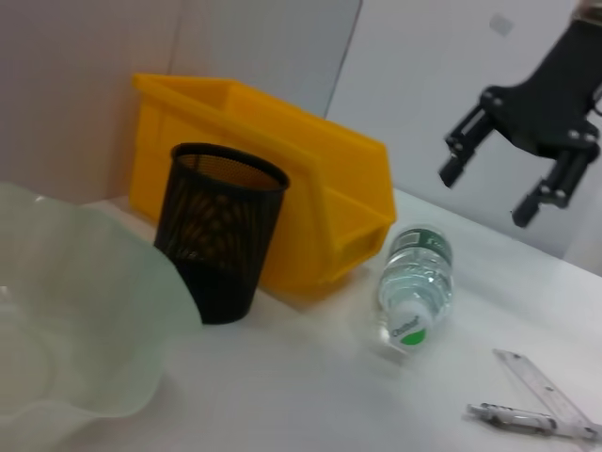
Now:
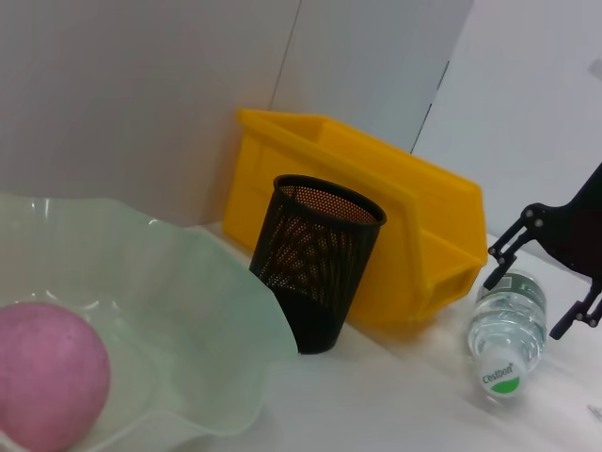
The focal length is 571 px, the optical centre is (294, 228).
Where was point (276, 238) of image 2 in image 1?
[177, 210]
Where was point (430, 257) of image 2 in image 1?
[342, 218]
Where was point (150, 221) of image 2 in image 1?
[37, 200]
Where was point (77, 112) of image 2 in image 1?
out of view
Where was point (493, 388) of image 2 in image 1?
[401, 341]
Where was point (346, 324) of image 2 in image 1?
[259, 291]
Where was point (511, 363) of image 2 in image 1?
[417, 316]
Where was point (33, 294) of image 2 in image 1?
out of view
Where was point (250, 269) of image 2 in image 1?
[155, 245]
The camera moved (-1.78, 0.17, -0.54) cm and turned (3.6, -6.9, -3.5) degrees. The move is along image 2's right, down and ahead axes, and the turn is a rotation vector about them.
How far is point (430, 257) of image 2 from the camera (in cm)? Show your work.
Same point in image 1: (342, 218)
Lens distortion: small
With the camera's turn undone = (342, 218) rotated by (-3.6, 6.9, 3.5) degrees = (412, 259)
Shift in x = 412 − 430 = -18 px
Pixels from centre = 412 − 294 = 118 px
Depth = (focal length × move right − pixels from centre × move ahead) ÷ shift = (571 × (-1.78) − 118 × (-0.54)) ÷ (-18) = (-1016.38 − (-63.72)) ÷ (-18) = -952.66 ÷ (-18) = 52.9 cm
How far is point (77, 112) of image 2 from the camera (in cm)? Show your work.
Same point in image 1: out of view, so can't triangulate
Estimated depth ≈ 38.3 cm
